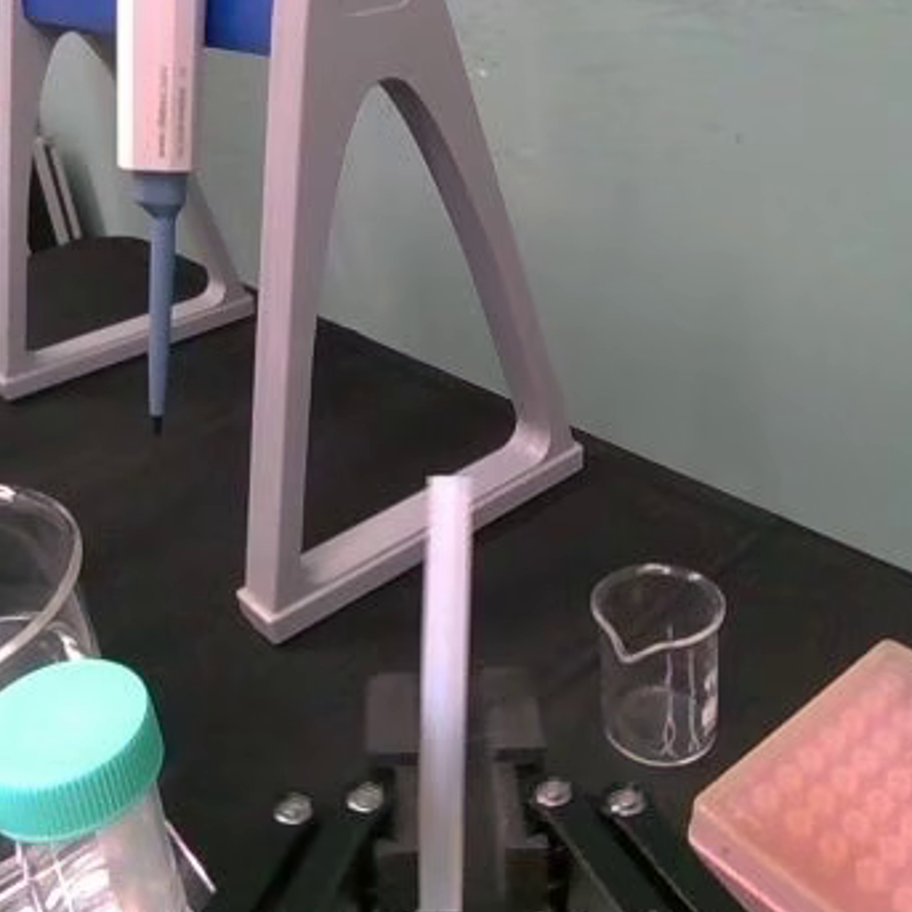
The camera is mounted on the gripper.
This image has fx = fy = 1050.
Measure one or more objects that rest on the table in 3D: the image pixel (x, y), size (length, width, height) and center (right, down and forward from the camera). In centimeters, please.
- small glass beaker: [660, 623], [3.8, 3.5, 4.7], [6.3, 6.4, 33.7] cm

